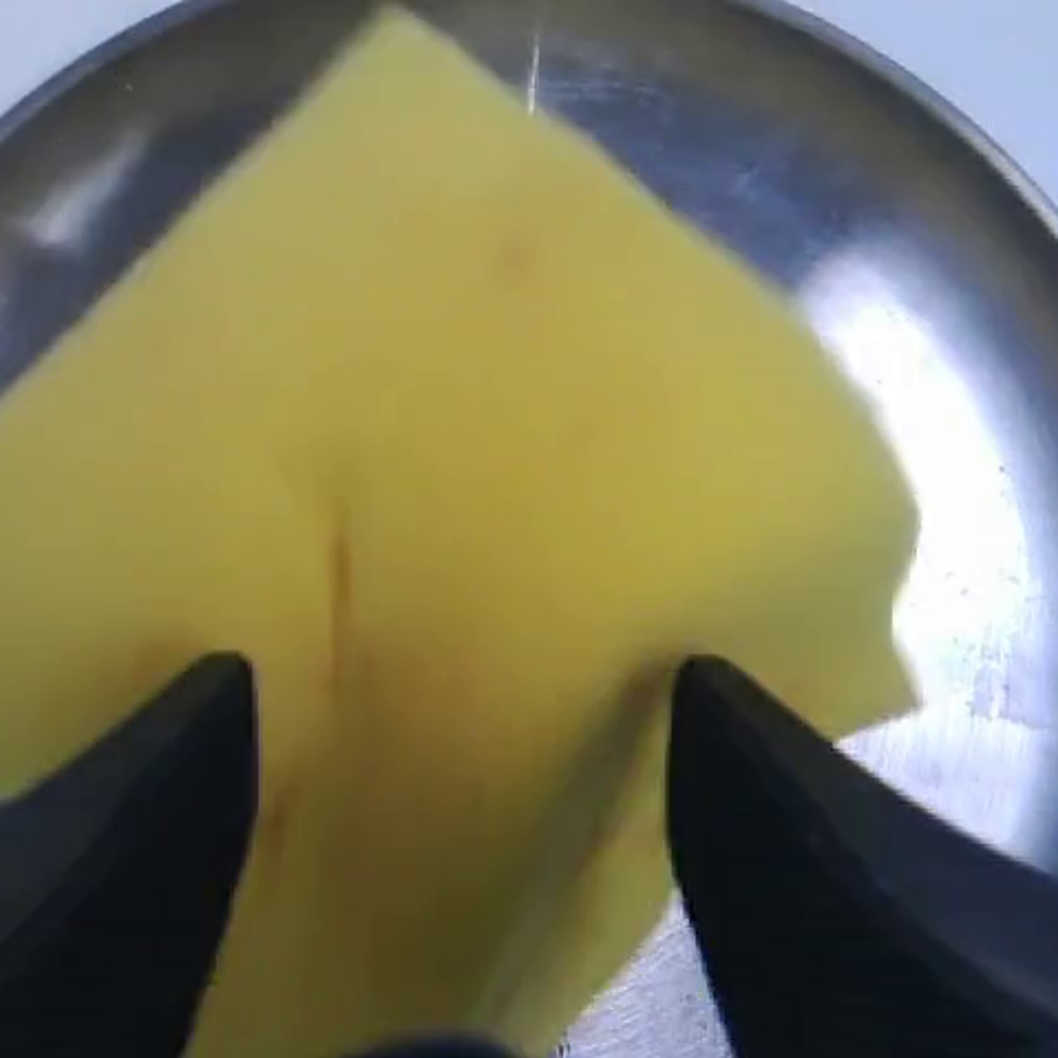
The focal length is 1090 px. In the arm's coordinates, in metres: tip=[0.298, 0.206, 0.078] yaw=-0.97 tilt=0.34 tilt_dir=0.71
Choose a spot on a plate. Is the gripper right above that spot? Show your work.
Plate: pixel (1014, 310)
Spot straight below the gripper: (464, 669)
Gap right in the picture ~ 0.096 m
Gap up in the picture ~ 0.065 m
Picture right, in the arm's axes = (cos(yaw), sin(yaw)) = (cos(-0.97), sin(-0.97)) = (0.565, -0.825)
Picture up, in the arm's axes = (-sin(yaw), cos(yaw)) = (0.825, 0.565)
Move = gap right * picture right + gap up * picture up = 0.096 * (0.565, -0.825) + 0.065 * (0.825, 0.565) = (0.108, -0.042) m
Goal = tip + move = (0.298, 0.206) + (0.108, -0.042) = (0.406, 0.164) m
Distance to move = sqrt(0.108**2 + (-0.042)**2) = 0.116 m
Lined up (within 0.02 m)? 0.116 >= 0.02, so no
